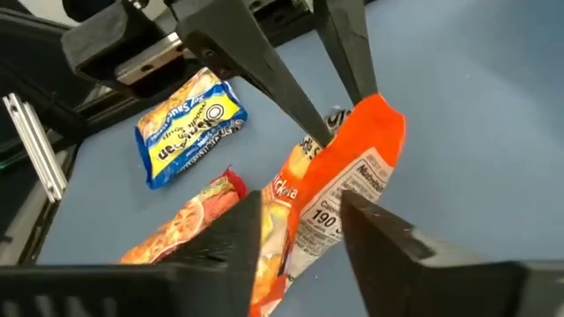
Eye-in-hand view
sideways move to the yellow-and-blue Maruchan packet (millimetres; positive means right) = -120
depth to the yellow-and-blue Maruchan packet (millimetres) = 319
